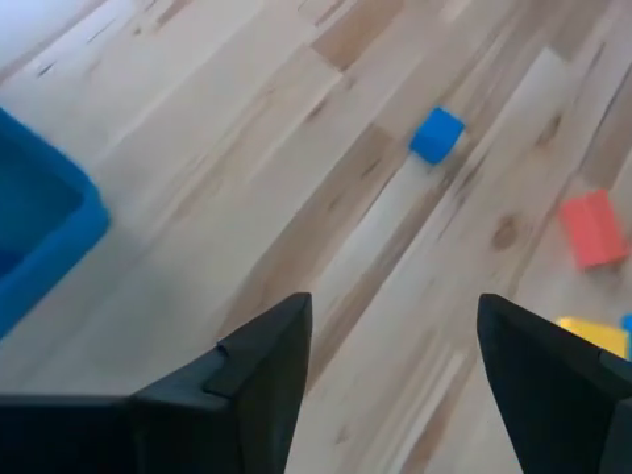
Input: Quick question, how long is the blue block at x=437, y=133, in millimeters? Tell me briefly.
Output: A ruler laid along the blue block at x=437, y=133 would read about 43 mm.
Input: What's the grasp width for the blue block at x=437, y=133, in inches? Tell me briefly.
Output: For the blue block at x=437, y=133, the width is 1.2 in.
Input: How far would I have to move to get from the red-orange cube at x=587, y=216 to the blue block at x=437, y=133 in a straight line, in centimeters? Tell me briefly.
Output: distance from the red-orange cube at x=587, y=216 to the blue block at x=437, y=133 is roughly 15.1 cm
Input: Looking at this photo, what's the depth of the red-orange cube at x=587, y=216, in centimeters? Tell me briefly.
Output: From the viewpoint of this photo, the red-orange cube at x=587, y=216 is 36.7 cm away.
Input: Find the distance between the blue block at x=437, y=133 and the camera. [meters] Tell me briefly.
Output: The distance between the lens and the blue block at x=437, y=133 is 0.346 m.
